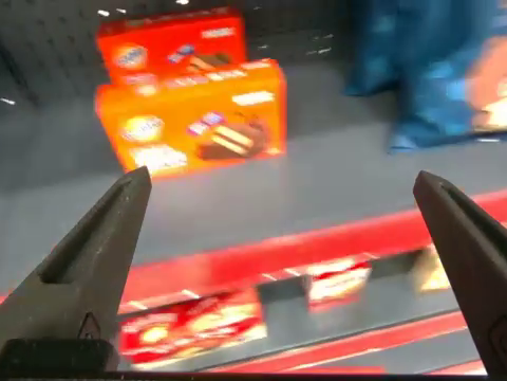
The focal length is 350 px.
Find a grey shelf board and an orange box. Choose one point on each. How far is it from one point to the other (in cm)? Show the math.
Grey shelf board: pixel (12, 191), depth ~ 37.8 cm
Orange box: pixel (157, 47), depth ~ 40.3 cm
Offset in the image plane ~ 22.7 cm
Depth offset = 40.3 - 37.8 = 2.5 cm
Distance = sqrt(offset in the image plane**2 + depth offset**2) = sqrt(22.7**2 + 2.5**2) = 22.8 cm
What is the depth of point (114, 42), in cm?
39.1
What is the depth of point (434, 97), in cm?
34.5
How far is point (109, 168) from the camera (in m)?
0.390
